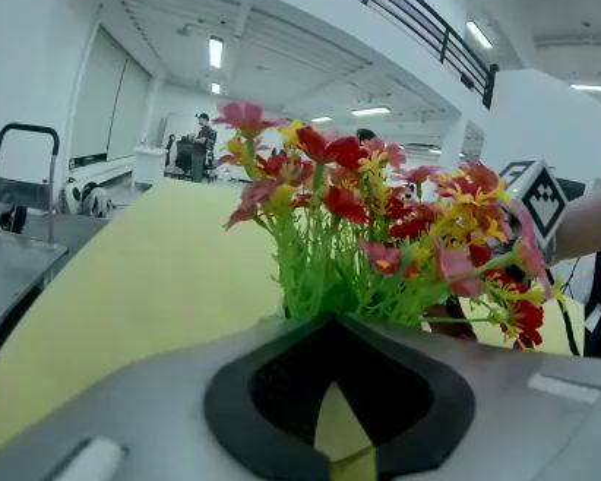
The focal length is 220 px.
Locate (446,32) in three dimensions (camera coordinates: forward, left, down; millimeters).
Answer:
(2038, -2176, -3182)

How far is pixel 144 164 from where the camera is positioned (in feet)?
11.90

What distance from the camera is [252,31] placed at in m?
2.30

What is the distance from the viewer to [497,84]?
2548mm

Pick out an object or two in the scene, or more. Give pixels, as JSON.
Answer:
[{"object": "green stems", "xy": [322, 269]}, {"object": "trolley", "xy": [21, 176]}]

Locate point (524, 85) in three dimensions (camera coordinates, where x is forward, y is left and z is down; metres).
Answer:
(2.107, -3.912, -2.659)

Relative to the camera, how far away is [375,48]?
1.81 m

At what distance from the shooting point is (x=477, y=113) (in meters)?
2.67

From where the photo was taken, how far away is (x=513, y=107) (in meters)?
2.37

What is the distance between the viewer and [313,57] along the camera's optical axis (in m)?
2.76

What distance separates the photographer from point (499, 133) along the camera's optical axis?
8.841ft
